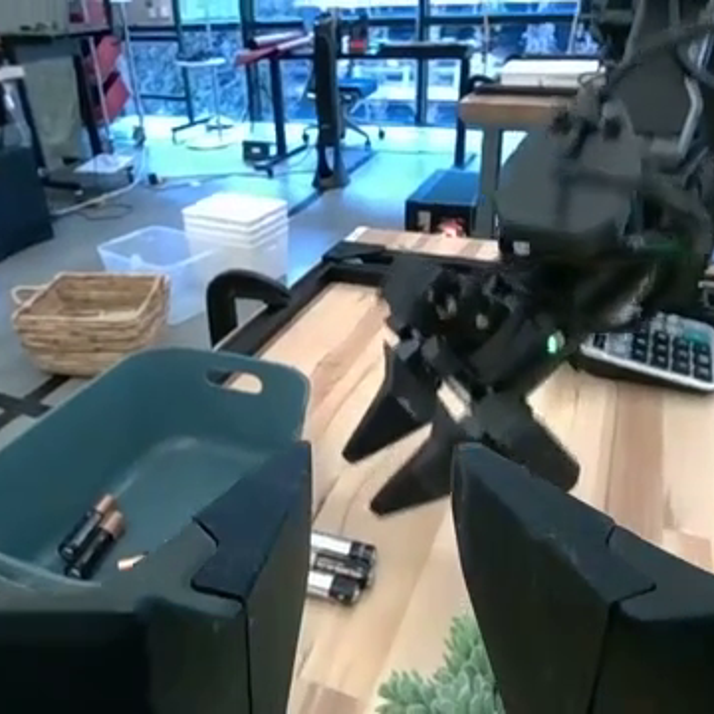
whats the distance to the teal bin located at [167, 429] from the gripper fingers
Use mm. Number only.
400
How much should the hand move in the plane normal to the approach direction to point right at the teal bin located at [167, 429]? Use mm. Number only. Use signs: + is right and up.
-134, -157
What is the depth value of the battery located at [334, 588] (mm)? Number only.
364
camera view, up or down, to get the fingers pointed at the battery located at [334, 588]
down
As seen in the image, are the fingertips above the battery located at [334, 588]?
yes
